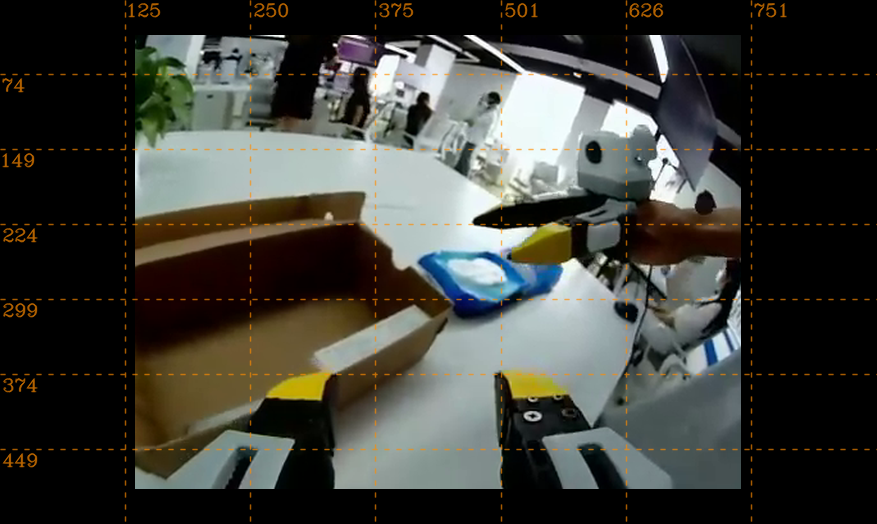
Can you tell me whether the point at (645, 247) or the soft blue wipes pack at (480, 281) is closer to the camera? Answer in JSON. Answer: {"result": "point at (645, 247)"}
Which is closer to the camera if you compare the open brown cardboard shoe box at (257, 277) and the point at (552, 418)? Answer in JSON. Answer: {"result": "point at (552, 418)"}
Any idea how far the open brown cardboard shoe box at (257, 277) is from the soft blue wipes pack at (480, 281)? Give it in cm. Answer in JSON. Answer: {"result_cm": 29.2}
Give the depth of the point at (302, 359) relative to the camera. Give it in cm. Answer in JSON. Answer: {"result_cm": 22.7}
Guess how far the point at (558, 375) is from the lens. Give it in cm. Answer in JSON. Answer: {"result_cm": 34.2}
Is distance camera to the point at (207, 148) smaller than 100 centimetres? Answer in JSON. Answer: {"result": true}
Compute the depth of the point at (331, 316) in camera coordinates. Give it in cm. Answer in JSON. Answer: {"result_cm": 28.6}
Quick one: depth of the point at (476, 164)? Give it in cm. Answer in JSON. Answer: {"result_cm": 440.3}
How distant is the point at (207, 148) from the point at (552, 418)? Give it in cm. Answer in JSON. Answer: {"result_cm": 90.7}
